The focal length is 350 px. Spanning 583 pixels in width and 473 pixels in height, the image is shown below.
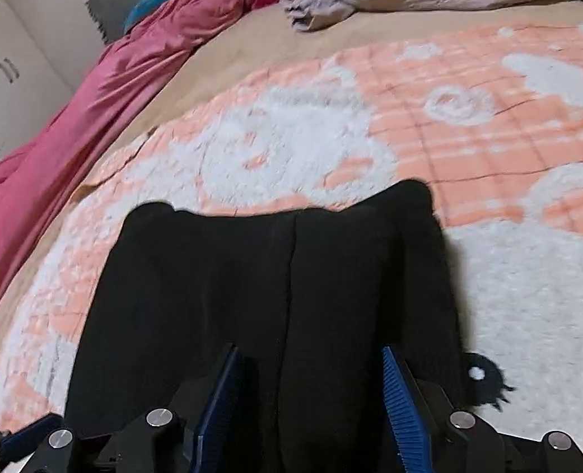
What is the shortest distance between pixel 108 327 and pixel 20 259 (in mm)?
583

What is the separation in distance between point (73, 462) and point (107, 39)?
2429 mm

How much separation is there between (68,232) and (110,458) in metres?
0.504

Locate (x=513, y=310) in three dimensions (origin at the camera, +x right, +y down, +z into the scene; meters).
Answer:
(0.106, 0.033, 0.138)

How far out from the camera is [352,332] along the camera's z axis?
12.4cm

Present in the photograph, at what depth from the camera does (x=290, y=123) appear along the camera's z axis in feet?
1.114

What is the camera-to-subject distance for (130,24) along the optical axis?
60.02 inches

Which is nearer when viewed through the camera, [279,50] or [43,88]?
[279,50]

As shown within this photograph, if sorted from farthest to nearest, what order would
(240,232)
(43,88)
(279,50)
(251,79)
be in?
(43,88)
(279,50)
(251,79)
(240,232)

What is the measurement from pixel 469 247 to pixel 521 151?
0.096 m

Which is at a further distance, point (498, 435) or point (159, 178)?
point (159, 178)

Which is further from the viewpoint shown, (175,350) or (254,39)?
(254,39)

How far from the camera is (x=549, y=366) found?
0.113 meters

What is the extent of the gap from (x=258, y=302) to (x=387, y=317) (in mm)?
54

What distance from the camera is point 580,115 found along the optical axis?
194 millimetres

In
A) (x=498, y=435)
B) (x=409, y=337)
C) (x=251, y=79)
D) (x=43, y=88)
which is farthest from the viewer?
(x=43, y=88)

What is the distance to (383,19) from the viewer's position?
0.521m

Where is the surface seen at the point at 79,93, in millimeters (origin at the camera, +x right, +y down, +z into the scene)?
(-552, -387, 725)

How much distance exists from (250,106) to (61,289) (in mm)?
322

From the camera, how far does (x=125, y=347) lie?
6.10 inches

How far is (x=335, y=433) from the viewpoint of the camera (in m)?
0.102

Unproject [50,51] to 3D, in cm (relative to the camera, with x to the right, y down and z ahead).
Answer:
(-193.0, -153.9, 196.5)

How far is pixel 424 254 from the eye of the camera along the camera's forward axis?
0.154m
